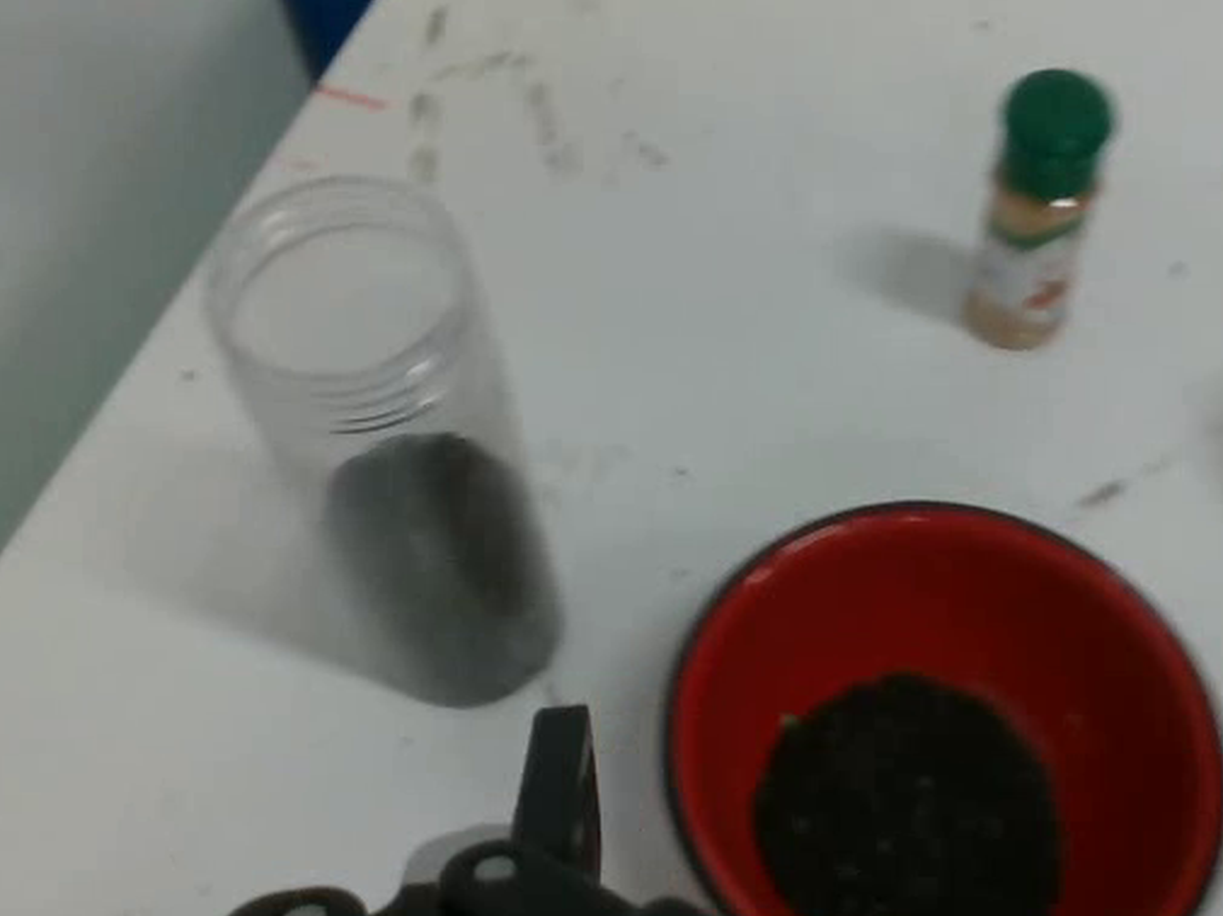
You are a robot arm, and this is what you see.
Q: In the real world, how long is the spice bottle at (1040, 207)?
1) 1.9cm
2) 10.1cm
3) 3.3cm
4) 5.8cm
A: 2
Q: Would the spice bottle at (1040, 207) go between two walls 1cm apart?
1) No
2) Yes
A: 1
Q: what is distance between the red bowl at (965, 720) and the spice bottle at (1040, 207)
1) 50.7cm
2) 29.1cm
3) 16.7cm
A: 3
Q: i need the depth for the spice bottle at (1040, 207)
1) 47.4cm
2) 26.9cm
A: 1
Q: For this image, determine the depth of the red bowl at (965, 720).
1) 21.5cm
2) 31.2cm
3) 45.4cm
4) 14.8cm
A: 3
